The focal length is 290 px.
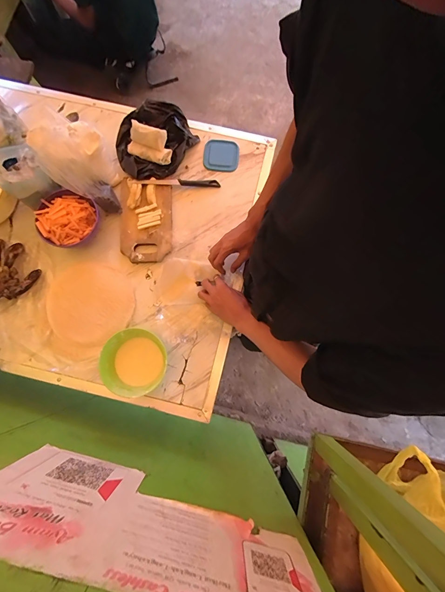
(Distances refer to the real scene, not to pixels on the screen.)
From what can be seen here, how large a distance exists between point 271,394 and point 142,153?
3.765 feet

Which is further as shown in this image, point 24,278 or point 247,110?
point 247,110

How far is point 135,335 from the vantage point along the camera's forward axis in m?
0.69

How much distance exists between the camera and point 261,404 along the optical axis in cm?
139.7

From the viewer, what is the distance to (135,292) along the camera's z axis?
759 millimetres

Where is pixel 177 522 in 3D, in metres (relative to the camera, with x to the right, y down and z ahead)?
(-0.069, 0.346, 0.450)

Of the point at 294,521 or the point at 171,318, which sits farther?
the point at 171,318

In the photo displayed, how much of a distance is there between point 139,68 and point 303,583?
2.12 m

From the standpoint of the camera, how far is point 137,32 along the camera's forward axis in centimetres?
146.1

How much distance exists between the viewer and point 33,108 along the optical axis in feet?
2.81

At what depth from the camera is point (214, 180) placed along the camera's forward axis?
0.81m

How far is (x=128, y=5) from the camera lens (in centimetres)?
138.7

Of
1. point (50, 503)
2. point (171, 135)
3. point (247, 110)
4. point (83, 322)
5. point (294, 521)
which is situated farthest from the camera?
point (247, 110)

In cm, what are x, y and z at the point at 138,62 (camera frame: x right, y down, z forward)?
(-45.3, -127.1, 159.8)

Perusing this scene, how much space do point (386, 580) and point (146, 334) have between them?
2.014 feet

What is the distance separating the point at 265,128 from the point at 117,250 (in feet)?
4.47

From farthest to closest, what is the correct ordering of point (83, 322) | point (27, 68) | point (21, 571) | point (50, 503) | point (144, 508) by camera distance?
1. point (27, 68)
2. point (83, 322)
3. point (144, 508)
4. point (50, 503)
5. point (21, 571)

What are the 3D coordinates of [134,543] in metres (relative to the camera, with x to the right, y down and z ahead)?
(-0.114, 0.320, 0.381)

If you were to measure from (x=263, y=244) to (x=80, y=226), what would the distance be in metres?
0.50

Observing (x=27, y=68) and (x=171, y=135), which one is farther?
(x=27, y=68)

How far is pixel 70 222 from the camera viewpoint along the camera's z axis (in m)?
0.72

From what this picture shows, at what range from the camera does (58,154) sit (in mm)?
660

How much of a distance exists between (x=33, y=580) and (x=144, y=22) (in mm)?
1991
